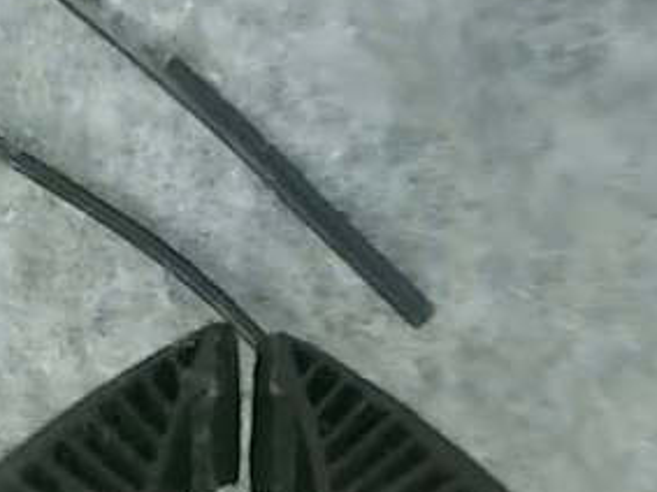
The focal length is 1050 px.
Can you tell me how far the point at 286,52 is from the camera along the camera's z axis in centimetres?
17.4

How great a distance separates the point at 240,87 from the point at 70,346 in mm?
53

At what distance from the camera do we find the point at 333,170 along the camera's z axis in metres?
0.18

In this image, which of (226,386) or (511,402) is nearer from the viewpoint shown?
(226,386)

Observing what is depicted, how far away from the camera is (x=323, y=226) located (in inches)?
7.15

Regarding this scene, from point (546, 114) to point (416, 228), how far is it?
30mm

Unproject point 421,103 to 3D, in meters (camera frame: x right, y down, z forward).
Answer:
(0.016, -0.025, 0.181)

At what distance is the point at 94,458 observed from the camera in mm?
106

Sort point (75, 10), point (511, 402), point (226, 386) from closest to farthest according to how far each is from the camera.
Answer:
point (226, 386)
point (75, 10)
point (511, 402)

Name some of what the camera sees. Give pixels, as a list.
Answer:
- thin cable strand [131, 233]

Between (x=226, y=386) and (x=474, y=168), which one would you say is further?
(x=474, y=168)

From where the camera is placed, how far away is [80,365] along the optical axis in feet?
0.60

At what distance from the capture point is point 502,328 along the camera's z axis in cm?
19.6

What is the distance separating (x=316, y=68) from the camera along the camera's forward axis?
176 millimetres

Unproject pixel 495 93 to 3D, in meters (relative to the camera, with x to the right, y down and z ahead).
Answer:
(0.029, -0.027, 0.183)

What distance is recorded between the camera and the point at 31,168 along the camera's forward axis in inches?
6.70

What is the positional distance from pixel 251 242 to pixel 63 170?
3.4 cm

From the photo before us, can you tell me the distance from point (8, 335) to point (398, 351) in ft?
0.23
